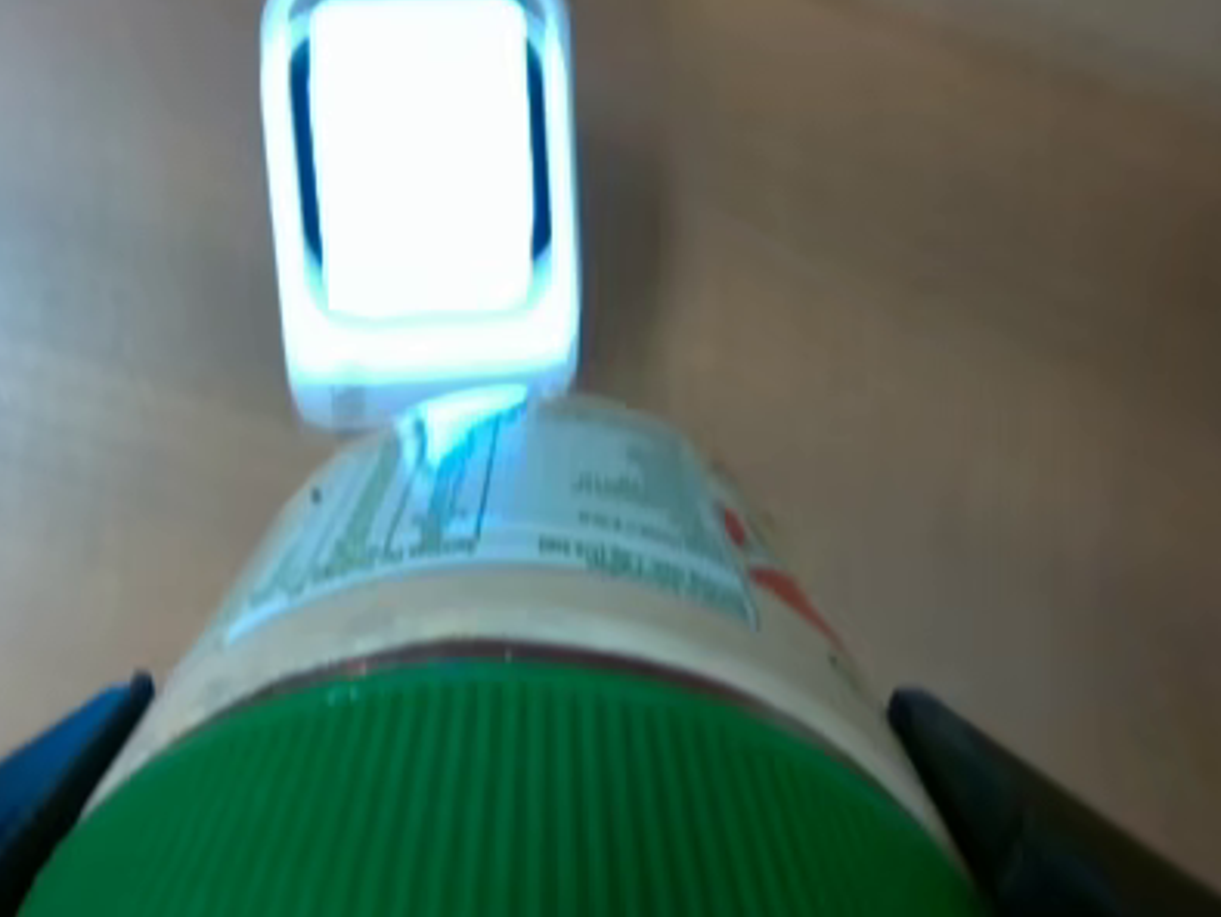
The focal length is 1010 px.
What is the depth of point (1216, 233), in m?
0.398
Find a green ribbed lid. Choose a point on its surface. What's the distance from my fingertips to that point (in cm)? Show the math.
Where the fingertips would meet: pixel (514, 739), depth ≈ 9.5 cm
Green ribbed lid: pixel (497, 794), depth ≈ 5.8 cm
Forward = object depth - fingertip depth = 5.8 - 9.5 = -3.7 cm
Right of the fingertips ≈ -0.1 cm
Down from the fingertips ≈ -1.0 cm
Total distance = √(forward² + right² + down²) = √((-3.7)² + (-0.1)² + (-1.0)²) = 3.8 cm
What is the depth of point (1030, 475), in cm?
37.4
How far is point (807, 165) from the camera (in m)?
0.386
